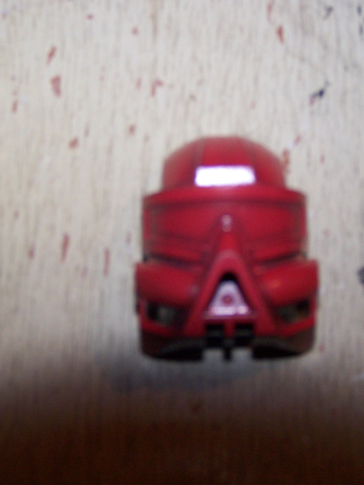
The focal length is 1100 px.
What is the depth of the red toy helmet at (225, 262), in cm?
16.9
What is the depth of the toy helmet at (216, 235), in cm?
16.9
